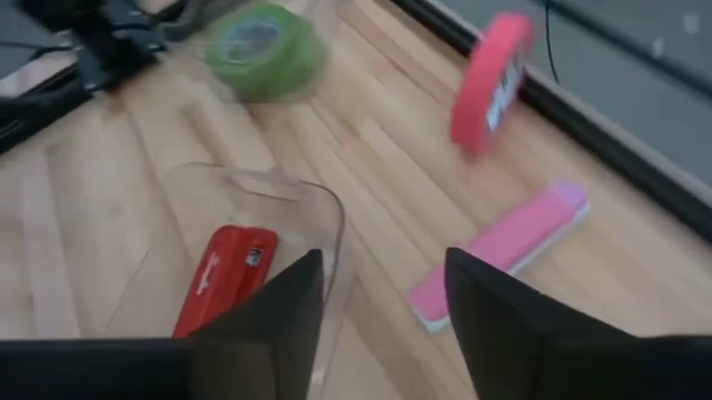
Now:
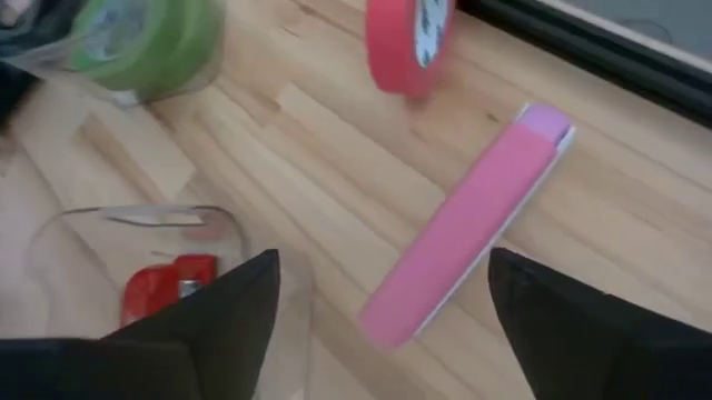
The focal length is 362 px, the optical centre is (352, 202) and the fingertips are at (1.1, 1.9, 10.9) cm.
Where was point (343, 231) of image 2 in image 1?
[388, 239]
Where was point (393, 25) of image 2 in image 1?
[479, 98]
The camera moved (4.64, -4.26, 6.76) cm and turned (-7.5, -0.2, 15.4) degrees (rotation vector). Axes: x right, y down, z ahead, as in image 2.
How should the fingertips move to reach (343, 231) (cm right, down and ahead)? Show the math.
Match in image 1: (388, 239)
Lens distortion: small
Corrected for the turn = (388, 239) rotated by (7.5, 0.2, -15.4) degrees = (391, 181)
Parallax in y = 181 - 231 = -50 px
Pixels from centre = 181 - 202 = -21 px
Depth = (focal length * move down - pixels from centre * move ahead) / parallax = (362 * (-4.26) - (-21) * 6.76) / (-50) = (-1542.12 - (-141.96)) / (-50) = -1400.16 / (-50) = 28.0 cm
Right of the camera = (x - centre x) * depth / focal length = (343 - 352) * 28.0 / 362 = -0.7 cm
Down from the camera = (y - centre y) * depth / focal length = (231 - 202) * 28.0 / 362 = 2.2 cm
Offset = (right, down, depth) - fingertips = (-0.7, 2.2, 28.0) - (1.1, 1.9, 10.9) = (-1.8, 0.3, 17.1) cm
Would closing now pinch that exact spot? no
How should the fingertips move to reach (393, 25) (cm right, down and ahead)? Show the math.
Match in image 1: (479, 98)
Lens distortion: small
Corrected for the turn = (479, 98) rotated by (7.5, 0.2, -15.4) degrees = (447, 12)
Parallax in x = 447 - 393 = 54 px
Pixels from centre = 447 - 352 = 95 px
Depth = (focal length * move right - pixels from centre * move ahead) / parallax = (362 * 4.64 - 95 * 6.76) / 54 = (1679.68 - 642.2) / 54 = 1037.48 / 54 = 19.2 cm
Right of the camera ~ 2.2 cm
Down from the camera ~ -9.6 cm
Offset = (right, down, depth) - fingertips = (2.2, -9.6, 19.2) - (1.1, 1.9, 10.9) = (1.1, -11.5, 8.3) cm
Would closing now pinch that exact spot? no
